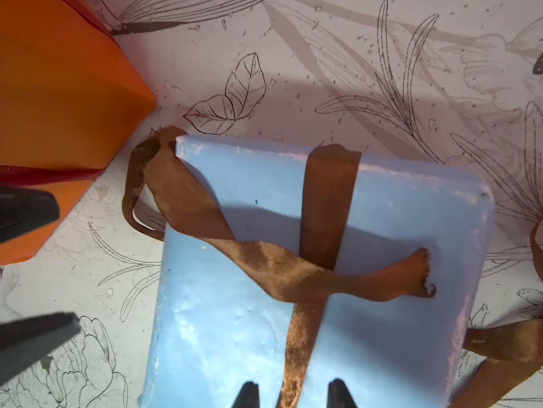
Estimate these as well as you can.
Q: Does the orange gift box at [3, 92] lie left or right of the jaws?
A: left
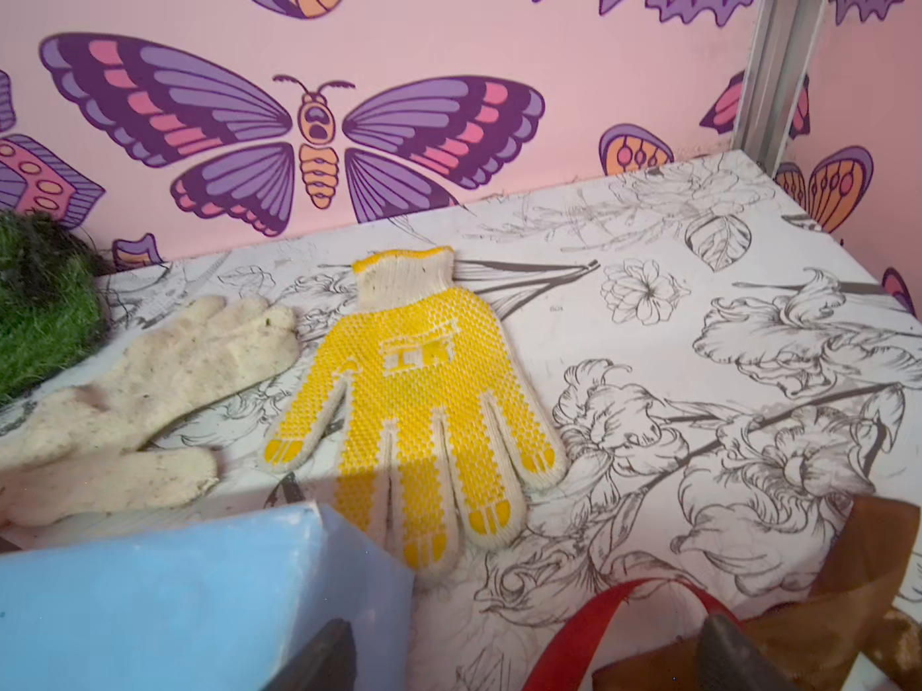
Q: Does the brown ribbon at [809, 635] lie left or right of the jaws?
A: right
